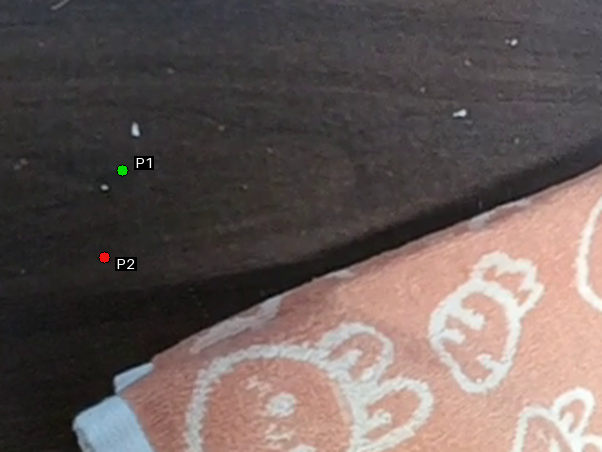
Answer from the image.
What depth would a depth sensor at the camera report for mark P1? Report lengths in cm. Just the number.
18.9
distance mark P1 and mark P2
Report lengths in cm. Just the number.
2.9
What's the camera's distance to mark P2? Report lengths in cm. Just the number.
18.4
